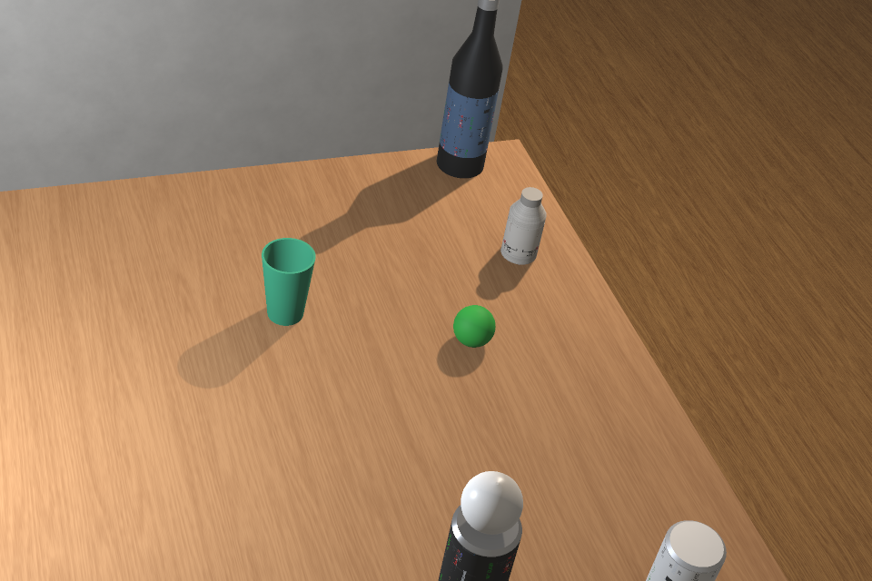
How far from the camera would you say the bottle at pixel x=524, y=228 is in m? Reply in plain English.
Roughly 1.71 m.
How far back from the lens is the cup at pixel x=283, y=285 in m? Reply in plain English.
The depth is 1.55 m.
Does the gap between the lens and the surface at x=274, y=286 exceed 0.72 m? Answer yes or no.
Yes
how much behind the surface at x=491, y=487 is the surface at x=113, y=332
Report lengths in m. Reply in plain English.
It's 0.48 m farther away.
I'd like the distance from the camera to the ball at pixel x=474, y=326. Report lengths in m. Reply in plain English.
It's about 1.58 m away.
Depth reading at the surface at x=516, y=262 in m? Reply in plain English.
1.75 m or so.
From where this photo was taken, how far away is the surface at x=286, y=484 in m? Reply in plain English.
I'd estimate 1.42 m.
